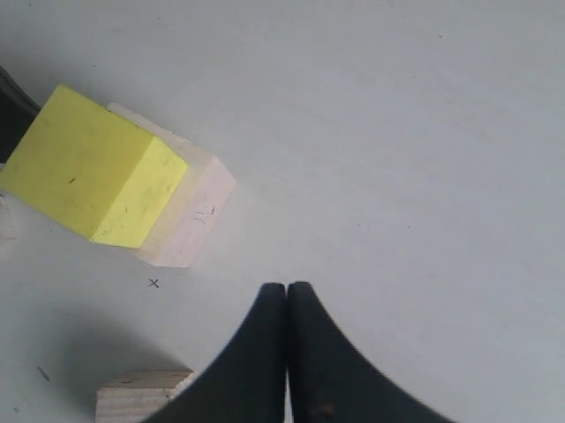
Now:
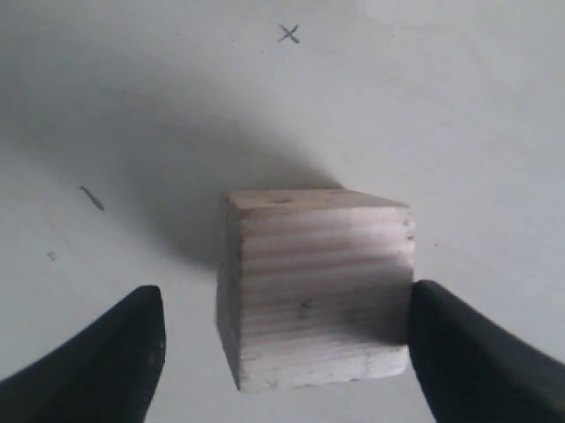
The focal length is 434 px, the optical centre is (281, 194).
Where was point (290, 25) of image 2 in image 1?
[154, 278]
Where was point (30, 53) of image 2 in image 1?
[18, 292]
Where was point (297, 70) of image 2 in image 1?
[157, 300]
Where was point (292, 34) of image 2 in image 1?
[155, 283]
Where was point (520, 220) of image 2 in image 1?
hidden
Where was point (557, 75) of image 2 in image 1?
hidden
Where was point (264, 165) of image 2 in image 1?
[139, 352]
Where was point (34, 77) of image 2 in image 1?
[18, 305]
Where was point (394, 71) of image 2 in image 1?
[204, 301]
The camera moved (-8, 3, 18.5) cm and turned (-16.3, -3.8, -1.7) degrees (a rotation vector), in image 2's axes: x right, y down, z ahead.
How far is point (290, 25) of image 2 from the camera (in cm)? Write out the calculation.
In image 1: (154, 278)
Lens distortion: small
With the camera's turn undone = (154, 278) rotated by (16.3, 3.8, 1.7) degrees = (186, 150)
Parallax in y = 150 - 25 = 125 px
Pixels from centre = 150 - 194 = -44 px
Depth = (focal length * move down - pixels from centre * move ahead) / parallax = (434 * 3 - (-44) * 18.5) / 125 = (1302 - (-814)) / 125 = 2116 / 125 = 16.9 cm
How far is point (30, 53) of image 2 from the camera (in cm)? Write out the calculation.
In image 1: (18, 292)
Lens distortion: small
With the camera's turn undone = (18, 292) rotated by (16.3, 3.8, 1.7) degrees = (60, 159)
Parallax in y = 159 - 53 = 106 px
Pixels from centre = 159 - 194 = -35 px
Depth = (focal length * move down - pixels from centre * move ahead) / parallax = (434 * 3 - (-35) * 18.5) / 106 = (1302 - (-647.5)) / 106 = 1949.5 / 106 = 18.4 cm
